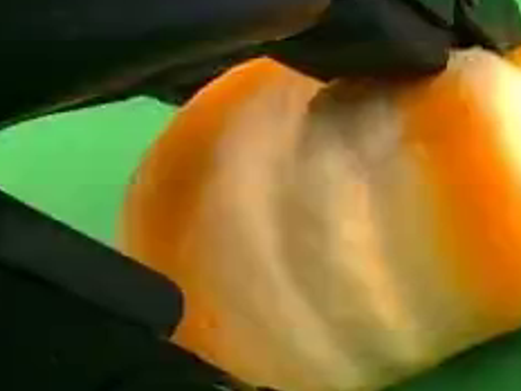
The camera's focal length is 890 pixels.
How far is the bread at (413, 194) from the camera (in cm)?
14.3
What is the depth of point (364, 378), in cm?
14.4
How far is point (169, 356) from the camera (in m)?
0.098
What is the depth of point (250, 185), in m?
0.137
